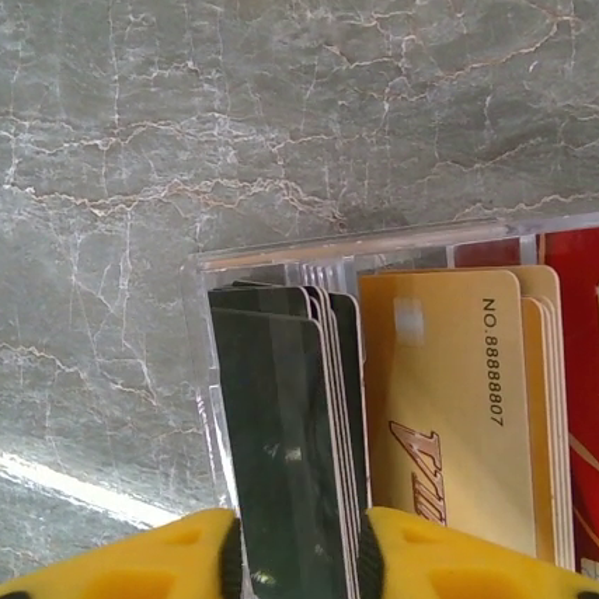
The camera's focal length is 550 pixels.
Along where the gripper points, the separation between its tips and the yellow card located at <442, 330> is 32 millimeters.
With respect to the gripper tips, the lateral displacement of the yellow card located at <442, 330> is 29 millimeters right.
